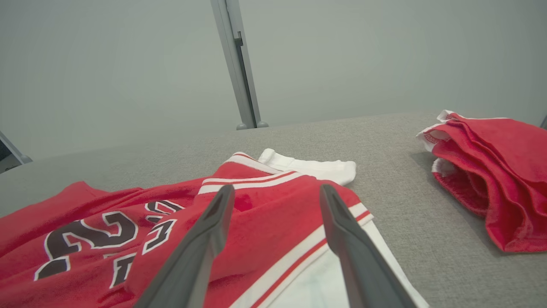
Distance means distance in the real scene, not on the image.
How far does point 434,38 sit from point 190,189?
71.9 cm

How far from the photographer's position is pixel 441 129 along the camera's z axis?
0.201m

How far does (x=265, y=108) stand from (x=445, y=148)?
0.557 meters

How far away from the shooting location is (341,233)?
0.256ft

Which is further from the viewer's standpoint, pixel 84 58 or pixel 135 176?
pixel 84 58

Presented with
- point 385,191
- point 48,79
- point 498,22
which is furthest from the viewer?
point 48,79

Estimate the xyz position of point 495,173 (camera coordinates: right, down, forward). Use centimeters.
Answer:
(17.4, 0.2, 15.5)

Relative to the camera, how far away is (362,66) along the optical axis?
60.2 cm

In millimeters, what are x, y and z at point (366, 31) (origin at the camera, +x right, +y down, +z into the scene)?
(253, -368, 549)

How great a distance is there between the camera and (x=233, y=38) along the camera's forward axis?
589mm

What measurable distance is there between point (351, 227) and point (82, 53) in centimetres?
89.1

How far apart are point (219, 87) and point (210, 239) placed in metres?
0.668

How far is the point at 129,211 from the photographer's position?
0.633ft

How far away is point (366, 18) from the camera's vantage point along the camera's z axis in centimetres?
53.2

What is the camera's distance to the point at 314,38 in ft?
1.863

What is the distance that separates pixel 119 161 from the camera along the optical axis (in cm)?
36.4

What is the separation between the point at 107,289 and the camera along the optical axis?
144 mm

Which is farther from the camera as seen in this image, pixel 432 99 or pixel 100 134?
pixel 100 134

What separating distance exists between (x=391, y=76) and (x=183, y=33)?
606 millimetres

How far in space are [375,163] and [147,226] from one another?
0.821ft

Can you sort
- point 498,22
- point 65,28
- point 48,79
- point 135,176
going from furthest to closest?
1. point 48,79
2. point 65,28
3. point 498,22
4. point 135,176

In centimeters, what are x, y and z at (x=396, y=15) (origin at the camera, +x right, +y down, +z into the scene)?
(32.0, -39.5, 52.3)

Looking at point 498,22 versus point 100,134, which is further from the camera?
point 100,134
